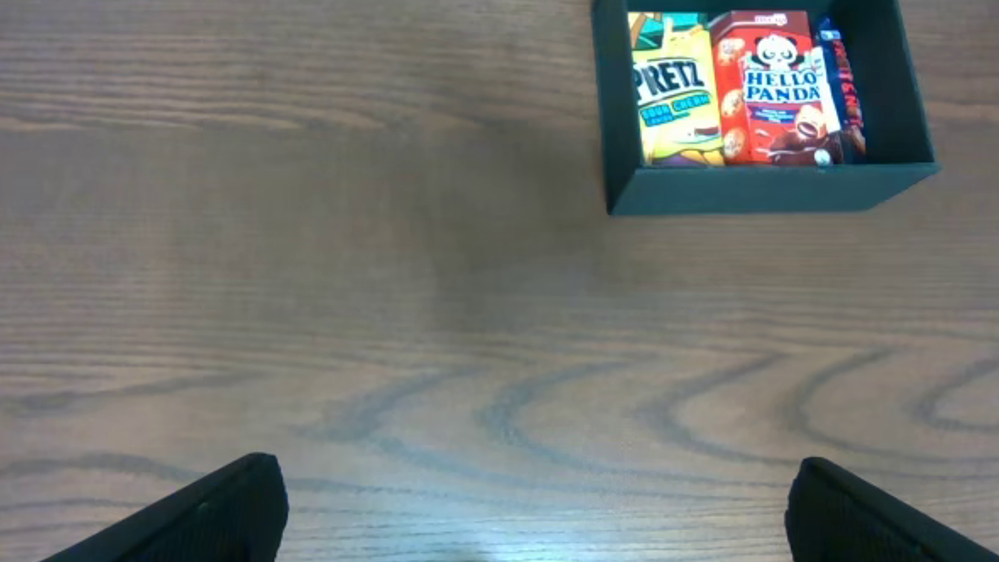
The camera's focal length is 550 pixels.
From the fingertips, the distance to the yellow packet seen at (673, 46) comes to 39.0 centimeters.
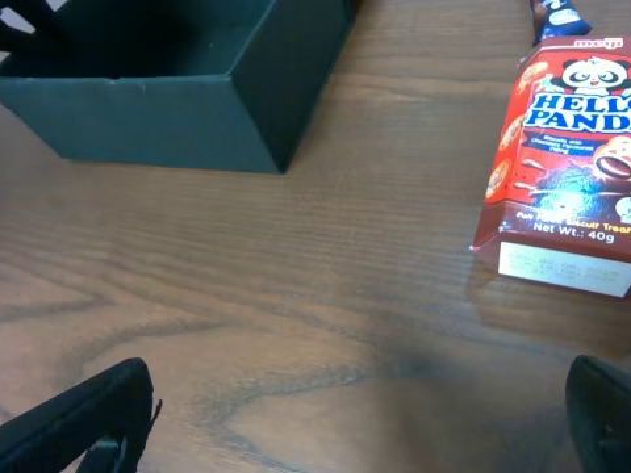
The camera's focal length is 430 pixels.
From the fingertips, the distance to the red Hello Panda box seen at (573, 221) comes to 12.7 centimeters.
